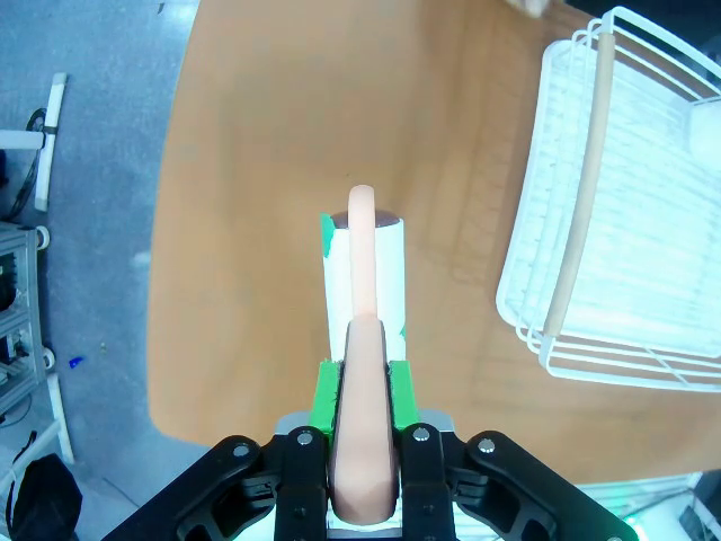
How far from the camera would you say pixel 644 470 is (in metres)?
0.485

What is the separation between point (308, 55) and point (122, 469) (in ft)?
5.568

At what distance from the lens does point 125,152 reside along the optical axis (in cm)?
110.1

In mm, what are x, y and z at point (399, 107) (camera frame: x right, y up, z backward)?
(39, 163, -369)

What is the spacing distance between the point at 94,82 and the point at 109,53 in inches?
4.31

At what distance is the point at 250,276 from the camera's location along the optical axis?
15.83 inches

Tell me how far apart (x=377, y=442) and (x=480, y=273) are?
1.085 ft

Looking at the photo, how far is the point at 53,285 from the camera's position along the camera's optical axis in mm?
1191

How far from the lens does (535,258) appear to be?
40.2cm

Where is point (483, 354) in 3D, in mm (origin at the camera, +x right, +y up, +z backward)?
(137, -84, -428)

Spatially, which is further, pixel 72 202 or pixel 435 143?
pixel 72 202

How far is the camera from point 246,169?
0.378 meters

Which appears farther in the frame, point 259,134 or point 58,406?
point 58,406

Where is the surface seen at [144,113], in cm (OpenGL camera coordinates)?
(-66.3, 50.8, -107.5)

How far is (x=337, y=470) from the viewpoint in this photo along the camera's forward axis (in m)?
0.096

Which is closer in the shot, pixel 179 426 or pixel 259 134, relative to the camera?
pixel 259 134

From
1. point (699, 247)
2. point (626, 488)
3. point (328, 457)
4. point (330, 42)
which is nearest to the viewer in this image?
point (328, 457)

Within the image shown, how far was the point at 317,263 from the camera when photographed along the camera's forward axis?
1.316ft

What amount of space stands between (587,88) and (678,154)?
158mm

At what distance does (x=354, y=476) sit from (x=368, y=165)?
12.89 inches

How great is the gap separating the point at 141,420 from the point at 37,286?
0.640 m

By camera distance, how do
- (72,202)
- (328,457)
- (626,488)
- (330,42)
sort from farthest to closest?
(72,202), (626,488), (330,42), (328,457)

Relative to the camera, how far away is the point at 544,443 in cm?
45.9
